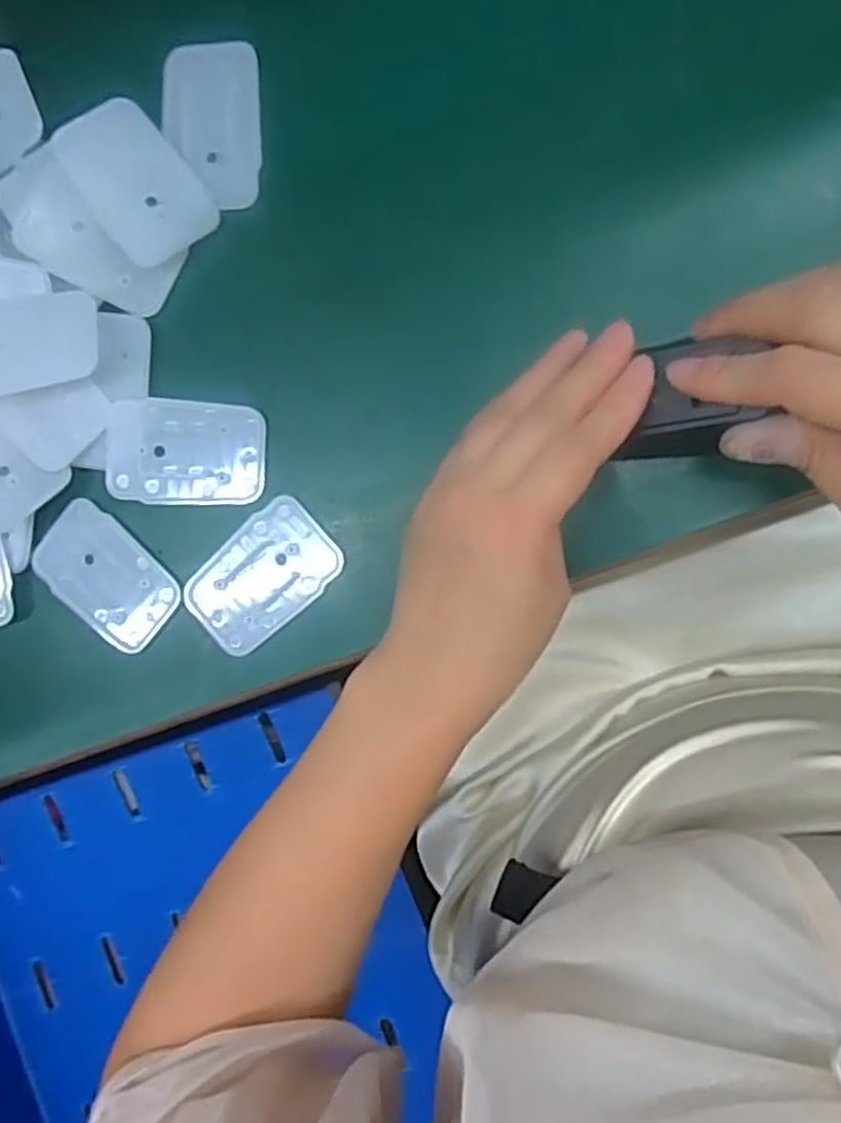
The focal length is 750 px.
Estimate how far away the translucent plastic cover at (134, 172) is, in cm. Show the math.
Endpoints: (88, 111), (183, 252)
Physical span ≈ 7.3 cm
Span in pixels = √((183 − 88)² + (252 − 111)²) = 170 px
Depth = focal length × physical span / span in pixels = 750 × 7.3 / 170 = 32.2 cm
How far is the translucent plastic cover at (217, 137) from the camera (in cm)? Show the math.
Endpoints: (214, 43), (221, 213)
Physical span ≈ 7.3 cm
Span in pixels = √((221 − 214)² + (213 − 43)²) = 170 px
Depth = focal length × physical span / span in pixels = 750 × 7.3 / 170 = 32.2 cm
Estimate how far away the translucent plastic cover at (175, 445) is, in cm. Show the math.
Endpoints: (105, 451), (266, 451)
Physical span ≈ 7.1 cm
Span in pixels = 266 − 105 = 161 px
Depth = focal length × physical span / span in pixels = 750 × 7.1 / 161 = 33.1 cm
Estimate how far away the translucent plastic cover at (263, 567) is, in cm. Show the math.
Endpoints: (204, 629), (321, 528)
Physical span ≈ 6.8 cm
Span in pixels = √((321 − 204)² + (629 − 528)²) = 155 px
Depth = focal length × physical span / span in pixels = 750 × 6.8 / 155 = 32.9 cm
